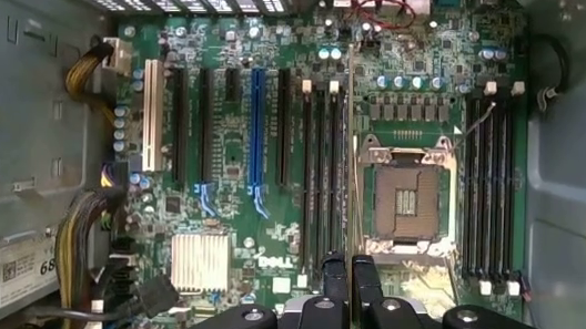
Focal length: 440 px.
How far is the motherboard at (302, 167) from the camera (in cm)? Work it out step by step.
Real size ≈ 30.6 cm
Edges: (128, 182), (525, 149)
Size in the image = √((525 - 128)² + (182 - 149)²) = 398 px
Distance = focal length × real size / size in the image = 440 × 30.6 / 398 = 33.8 cm
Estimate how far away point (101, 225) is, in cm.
31.6
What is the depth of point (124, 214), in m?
0.34
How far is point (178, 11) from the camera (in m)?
0.34
